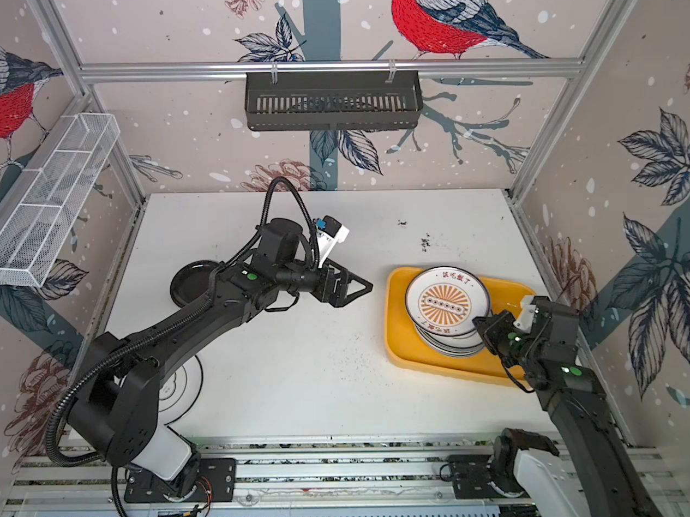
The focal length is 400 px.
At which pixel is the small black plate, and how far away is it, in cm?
(184, 279), 102.0 cm
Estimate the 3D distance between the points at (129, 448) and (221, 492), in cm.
37.3
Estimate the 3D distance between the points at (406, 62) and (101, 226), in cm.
94.7
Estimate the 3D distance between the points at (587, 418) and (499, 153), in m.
0.821
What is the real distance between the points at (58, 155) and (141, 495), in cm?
68.4
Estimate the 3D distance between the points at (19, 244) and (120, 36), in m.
0.506
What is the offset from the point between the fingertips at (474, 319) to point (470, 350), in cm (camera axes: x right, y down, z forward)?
-0.2, 7.1, 1.7
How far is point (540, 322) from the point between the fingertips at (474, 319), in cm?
19.9
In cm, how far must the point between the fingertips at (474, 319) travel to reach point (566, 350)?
22.6
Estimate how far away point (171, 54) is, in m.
0.921
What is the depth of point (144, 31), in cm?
89.6
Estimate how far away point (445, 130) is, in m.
1.109
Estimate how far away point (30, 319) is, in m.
0.809
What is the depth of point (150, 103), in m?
1.031
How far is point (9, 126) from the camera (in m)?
0.762
